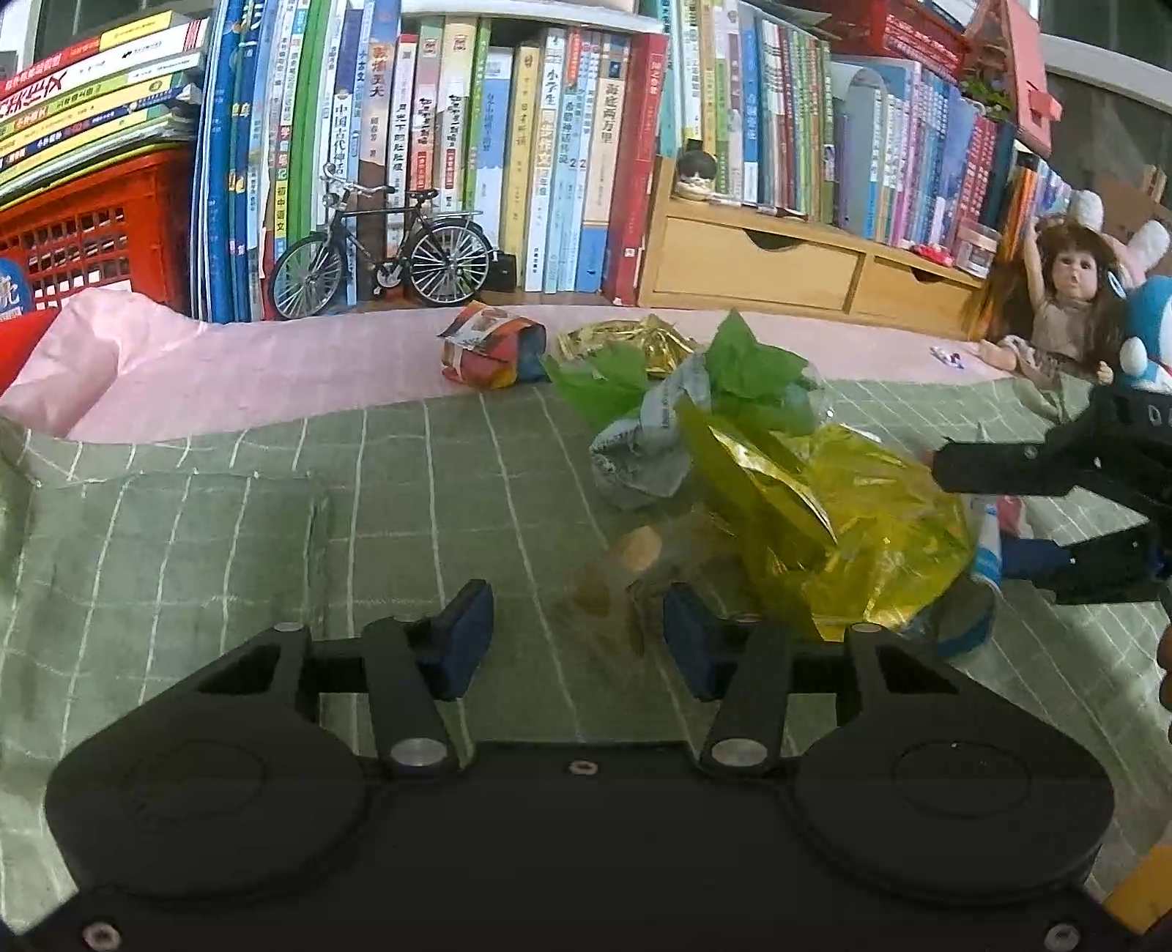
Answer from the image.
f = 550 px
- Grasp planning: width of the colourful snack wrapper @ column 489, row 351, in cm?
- approx. 5.5 centimeters
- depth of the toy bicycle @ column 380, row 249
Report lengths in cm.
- approx. 37.2 centimeters
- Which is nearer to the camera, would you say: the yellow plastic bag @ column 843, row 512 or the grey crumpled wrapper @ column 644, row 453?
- the yellow plastic bag
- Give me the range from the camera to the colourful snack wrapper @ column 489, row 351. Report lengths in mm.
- approx. 271 millimeters
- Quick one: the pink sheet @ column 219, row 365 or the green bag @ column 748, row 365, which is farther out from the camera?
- the pink sheet
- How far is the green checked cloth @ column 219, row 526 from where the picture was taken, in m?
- approx. 0.174 meters
